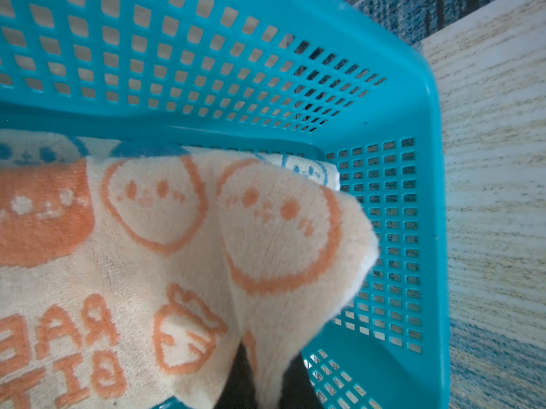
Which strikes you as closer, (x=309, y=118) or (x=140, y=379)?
(x=140, y=379)

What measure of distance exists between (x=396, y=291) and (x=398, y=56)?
0.170m

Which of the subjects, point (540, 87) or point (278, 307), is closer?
point (278, 307)

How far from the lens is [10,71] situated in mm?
100

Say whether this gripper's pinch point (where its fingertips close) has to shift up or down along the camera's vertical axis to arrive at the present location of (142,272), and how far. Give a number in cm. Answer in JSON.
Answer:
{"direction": "up", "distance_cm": 1.9}

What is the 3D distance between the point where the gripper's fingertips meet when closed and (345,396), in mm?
144

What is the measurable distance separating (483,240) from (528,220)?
0.027 metres

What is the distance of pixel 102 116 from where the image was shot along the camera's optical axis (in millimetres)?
137

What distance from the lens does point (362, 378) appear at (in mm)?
201

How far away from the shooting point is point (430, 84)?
6.73 inches

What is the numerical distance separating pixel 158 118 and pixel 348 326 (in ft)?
0.789

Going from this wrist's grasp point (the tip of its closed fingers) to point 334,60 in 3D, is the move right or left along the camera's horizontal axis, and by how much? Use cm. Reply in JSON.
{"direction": "right", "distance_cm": 4.0}

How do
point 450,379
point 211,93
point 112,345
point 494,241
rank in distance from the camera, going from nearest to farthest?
point 112,345, point 211,93, point 494,241, point 450,379

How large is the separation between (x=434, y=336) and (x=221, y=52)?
0.235m

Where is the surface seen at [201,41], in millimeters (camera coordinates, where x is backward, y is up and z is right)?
(-105, 71, -33)

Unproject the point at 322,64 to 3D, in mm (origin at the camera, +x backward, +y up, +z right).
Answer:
(-136, 78, 29)

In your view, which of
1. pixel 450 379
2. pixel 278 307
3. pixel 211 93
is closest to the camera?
pixel 278 307

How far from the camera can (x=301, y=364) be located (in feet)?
0.231

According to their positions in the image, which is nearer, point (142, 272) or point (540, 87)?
point (142, 272)

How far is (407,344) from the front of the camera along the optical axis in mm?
197

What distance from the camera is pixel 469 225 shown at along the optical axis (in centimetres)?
17.7

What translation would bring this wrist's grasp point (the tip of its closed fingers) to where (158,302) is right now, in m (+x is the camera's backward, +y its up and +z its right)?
(-0.014, 0.005, -0.051)

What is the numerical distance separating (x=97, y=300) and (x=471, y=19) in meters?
0.283

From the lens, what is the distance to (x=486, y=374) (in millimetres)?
173

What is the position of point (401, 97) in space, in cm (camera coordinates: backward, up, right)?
(-17.7, 7.6, 9.7)

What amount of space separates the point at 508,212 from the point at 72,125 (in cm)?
28.0

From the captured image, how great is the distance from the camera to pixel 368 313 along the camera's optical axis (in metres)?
0.218
